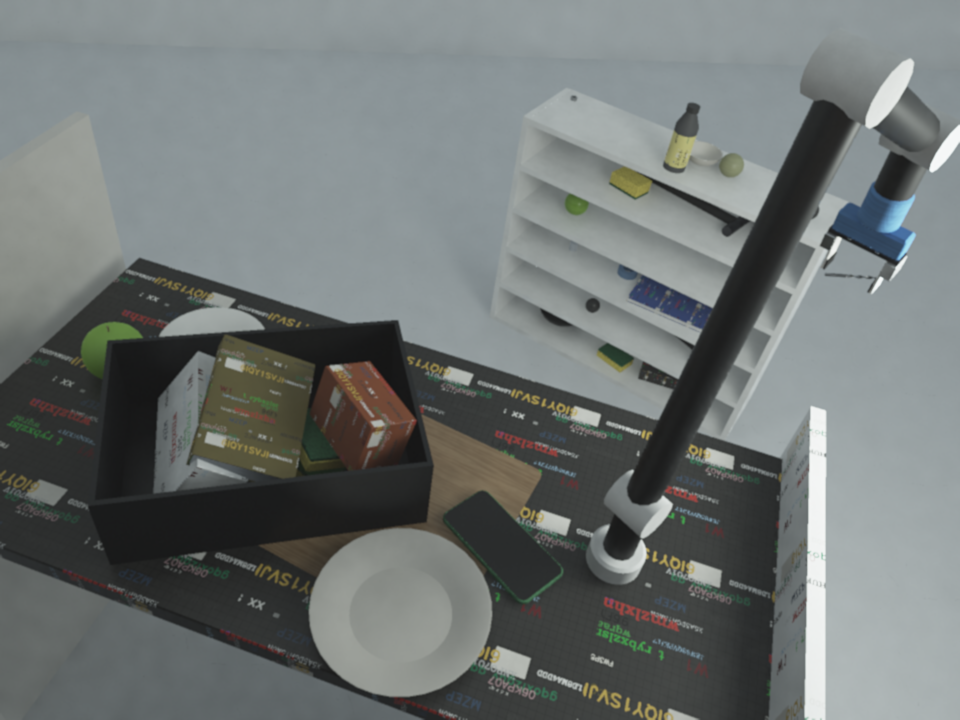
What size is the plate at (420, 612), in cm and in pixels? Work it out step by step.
Physical span: about 20.9 cm
Endpoints: (309, 612), (491, 612)
Apparent span = 491 - 309 = 182 px
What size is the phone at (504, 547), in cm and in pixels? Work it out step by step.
Physical span: about 15.7 cm
Endpoints: (462, 501), (543, 589)
Apparent span = sqrt((543 - 462)^2 + (589 - 501)^2) = 120 px
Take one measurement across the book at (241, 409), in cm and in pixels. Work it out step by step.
Physical span: about 12.3 cm
Endpoints: (204, 399), (303, 426)
Apparent span = sqrt((303 - 204)^2 + (426 - 399)^2) = 103 px
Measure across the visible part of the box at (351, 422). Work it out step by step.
Physical span: about 10.3 cm
Endpoints: (328, 441), (392, 390)
Apparent span = sqrt((392 - 328)^2 + (441 - 390)^2) = 82 px
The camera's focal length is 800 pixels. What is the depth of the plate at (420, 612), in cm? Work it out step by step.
Distance from the camera = focal length * physical span / apparent span = 800 * 20.9 / 182 = 91.9 cm
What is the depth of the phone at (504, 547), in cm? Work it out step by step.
Distance from the camera = focal length * physical span / apparent span = 800 * 15.7 / 120 = 104.7 cm
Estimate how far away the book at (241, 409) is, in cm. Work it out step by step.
Distance from the camera = focal length * physical span / apparent span = 800 * 12.3 / 103 = 95.5 cm
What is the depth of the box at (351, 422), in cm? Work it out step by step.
Distance from the camera = focal length * physical span / apparent span = 800 * 10.3 / 82 = 100.5 cm
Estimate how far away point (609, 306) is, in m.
2.339
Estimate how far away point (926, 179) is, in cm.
344.2
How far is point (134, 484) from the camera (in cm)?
102.1
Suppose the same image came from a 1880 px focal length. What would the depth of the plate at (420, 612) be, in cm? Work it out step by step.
Distance from the camera = focal length * physical span / apparent span = 1880 * 20.9 / 182 = 215.9 cm
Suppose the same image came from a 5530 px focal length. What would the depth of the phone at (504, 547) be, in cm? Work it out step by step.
Distance from the camera = focal length * physical span / apparent span = 5530 * 15.7 / 120 = 723.5 cm
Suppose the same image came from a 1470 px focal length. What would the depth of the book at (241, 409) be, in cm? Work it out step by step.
Distance from the camera = focal length * physical span / apparent span = 1470 * 12.3 / 103 = 175.5 cm
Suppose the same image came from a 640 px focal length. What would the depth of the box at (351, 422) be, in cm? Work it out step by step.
Distance from the camera = focal length * physical span / apparent span = 640 * 10.3 / 82 = 80.4 cm
